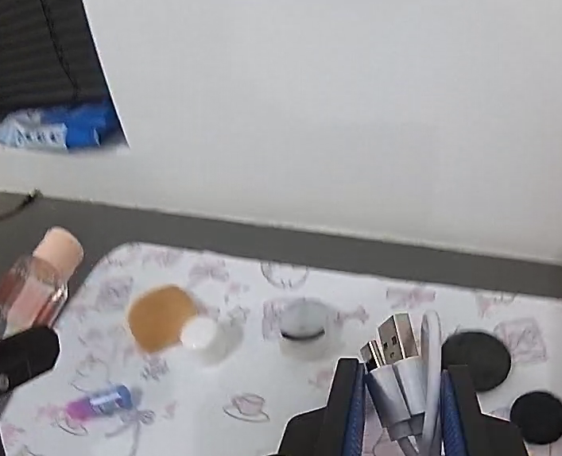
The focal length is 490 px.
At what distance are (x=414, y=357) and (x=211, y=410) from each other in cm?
27.0

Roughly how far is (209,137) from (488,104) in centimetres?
25.3

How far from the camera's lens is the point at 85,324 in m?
0.447

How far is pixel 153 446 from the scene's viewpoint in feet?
1.113

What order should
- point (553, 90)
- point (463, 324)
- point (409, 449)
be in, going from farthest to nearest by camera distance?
point (463, 324), point (553, 90), point (409, 449)

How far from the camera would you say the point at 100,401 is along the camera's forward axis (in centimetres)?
35.8

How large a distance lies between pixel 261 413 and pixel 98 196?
0.373 meters

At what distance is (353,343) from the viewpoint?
372 millimetres

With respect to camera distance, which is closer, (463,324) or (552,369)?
(552,369)

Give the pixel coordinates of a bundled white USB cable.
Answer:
(413, 392)

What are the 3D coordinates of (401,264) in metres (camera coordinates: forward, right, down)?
(0.425, 0.106, 0.032)

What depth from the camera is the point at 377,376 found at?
0.119 metres

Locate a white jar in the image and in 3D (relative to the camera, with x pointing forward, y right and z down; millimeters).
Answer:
[200, 334], at (379, -66, 83)

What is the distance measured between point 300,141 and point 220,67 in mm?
94

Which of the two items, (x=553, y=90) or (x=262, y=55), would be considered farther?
(x=262, y=55)

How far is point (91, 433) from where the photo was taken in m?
0.357

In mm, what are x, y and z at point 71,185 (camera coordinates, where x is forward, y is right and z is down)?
(600, -277, -56)

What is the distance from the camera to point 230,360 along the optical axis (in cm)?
38.5

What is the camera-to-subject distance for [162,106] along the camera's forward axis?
0.450 m
